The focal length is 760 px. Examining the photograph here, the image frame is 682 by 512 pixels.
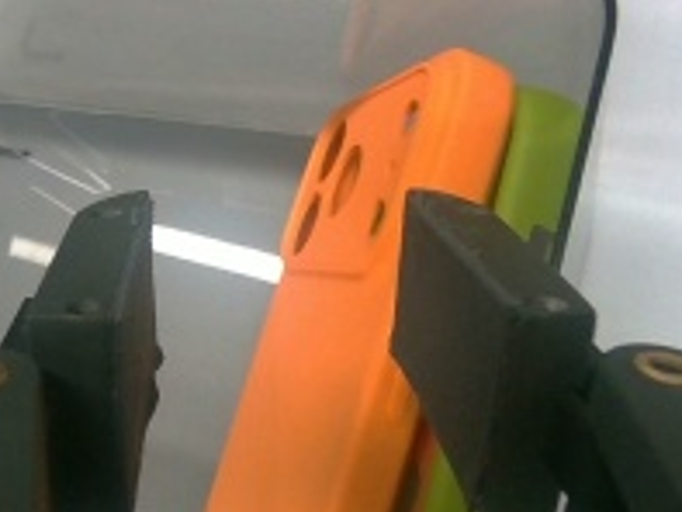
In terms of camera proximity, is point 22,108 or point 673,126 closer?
point 673,126

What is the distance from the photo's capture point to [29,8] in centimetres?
19.7

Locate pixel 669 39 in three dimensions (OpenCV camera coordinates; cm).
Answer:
(8.3, -5.5, 20.8)

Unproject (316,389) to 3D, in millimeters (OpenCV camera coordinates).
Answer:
(-5, 26, 145)

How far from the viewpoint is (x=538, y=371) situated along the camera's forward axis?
0.081 metres

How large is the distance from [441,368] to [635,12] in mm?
155

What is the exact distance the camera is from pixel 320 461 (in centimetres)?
13.5

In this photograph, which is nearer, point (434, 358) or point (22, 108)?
point (434, 358)

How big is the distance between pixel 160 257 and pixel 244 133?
4.7 centimetres

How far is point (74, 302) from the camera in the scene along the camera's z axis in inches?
3.05

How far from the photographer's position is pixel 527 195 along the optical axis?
13.5 cm

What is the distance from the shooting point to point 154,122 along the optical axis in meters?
0.246

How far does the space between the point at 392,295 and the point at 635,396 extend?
4.8 cm

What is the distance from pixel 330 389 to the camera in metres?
0.141

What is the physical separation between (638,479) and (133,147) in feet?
0.689

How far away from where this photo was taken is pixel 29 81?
0.840 ft

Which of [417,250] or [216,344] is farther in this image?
[216,344]
